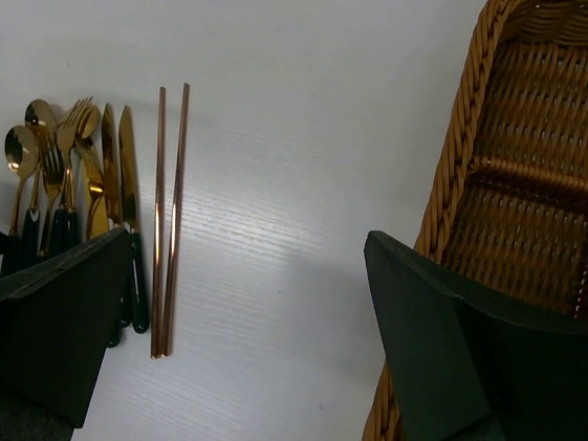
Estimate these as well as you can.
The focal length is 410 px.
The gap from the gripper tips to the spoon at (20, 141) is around 31.3 cm.
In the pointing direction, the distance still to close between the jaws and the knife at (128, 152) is 17.4 cm.
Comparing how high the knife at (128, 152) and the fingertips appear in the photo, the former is higher.
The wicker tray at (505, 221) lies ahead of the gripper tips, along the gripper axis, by 8.3 cm.
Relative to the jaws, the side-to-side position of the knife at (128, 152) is 11.3 cm to the left.
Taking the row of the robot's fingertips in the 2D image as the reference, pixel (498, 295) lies below it.
